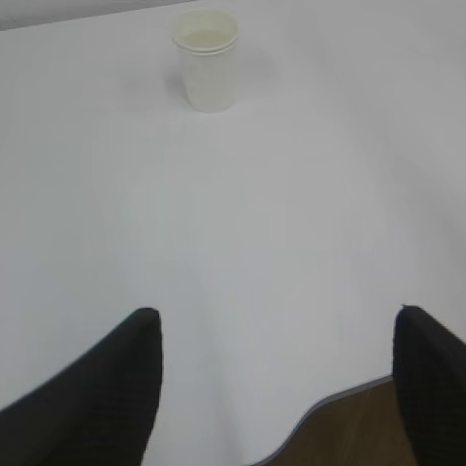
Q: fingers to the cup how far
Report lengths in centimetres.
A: Around 44.1 cm.
